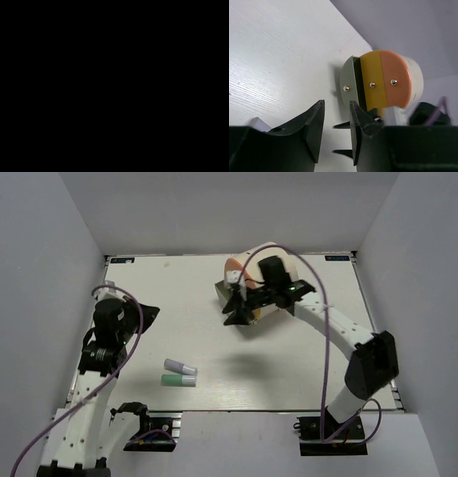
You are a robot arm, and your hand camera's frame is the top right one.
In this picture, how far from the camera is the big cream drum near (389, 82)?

45.8 centimeters

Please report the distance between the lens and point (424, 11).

58.0 centimeters

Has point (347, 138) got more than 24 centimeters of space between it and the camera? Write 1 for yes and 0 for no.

1

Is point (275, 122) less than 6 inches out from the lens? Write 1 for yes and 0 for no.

0

